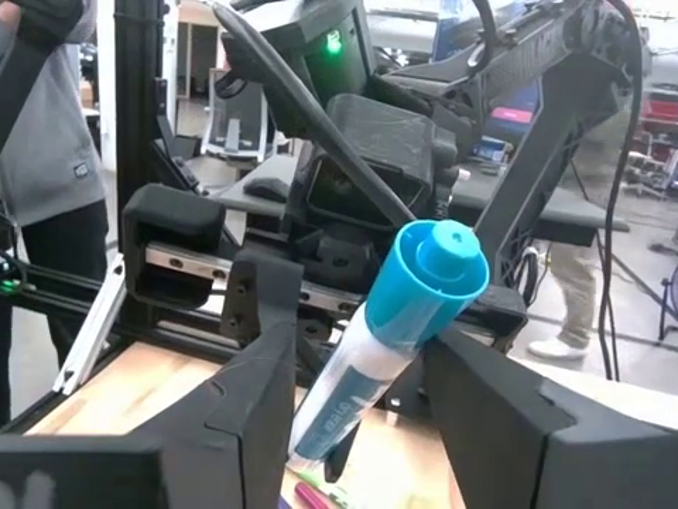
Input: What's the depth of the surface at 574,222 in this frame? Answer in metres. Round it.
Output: Maybe 0.86 m.
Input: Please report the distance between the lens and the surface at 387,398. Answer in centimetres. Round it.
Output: It's 47 cm away.
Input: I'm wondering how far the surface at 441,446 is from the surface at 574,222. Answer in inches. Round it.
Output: Looks like 23 in.
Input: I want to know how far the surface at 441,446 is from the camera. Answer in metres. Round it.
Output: Maybe 0.45 m.
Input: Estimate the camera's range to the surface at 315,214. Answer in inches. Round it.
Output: It's 8 in away.
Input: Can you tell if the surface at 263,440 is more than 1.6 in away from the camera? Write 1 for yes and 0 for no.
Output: 1
